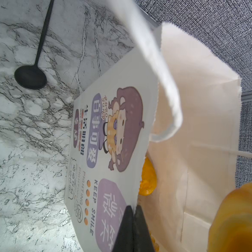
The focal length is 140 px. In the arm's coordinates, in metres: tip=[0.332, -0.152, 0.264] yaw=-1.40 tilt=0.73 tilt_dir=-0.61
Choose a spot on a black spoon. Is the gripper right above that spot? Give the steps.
Black spoon: pixel (31, 77)
Spot straight below the gripper: (103, 192)
Error right in the image ≈ -0.063 m
Error up in the image ≈ 0.153 m
Image right, in the arm's axes = (cos(yaw), sin(yaw)) = (cos(-1.40), sin(-1.40)) = (0.170, -0.985)
Image up, in the arm's axes = (-sin(yaw), cos(yaw)) = (0.985, 0.170)
Move = error right * image right + error up * image up = -0.063 * (0.170, -0.985) + 0.153 * (0.985, 0.170) = (0.140, 0.088) m
New position = tip + move = (0.332, -0.152) + (0.140, 0.088) = (0.472, -0.064) m
Distance to move = sqrt(0.140^2 + 0.088^2) = 0.165 m
Lined up (within 0.02 m)? 0.165 >= 0.02, so no
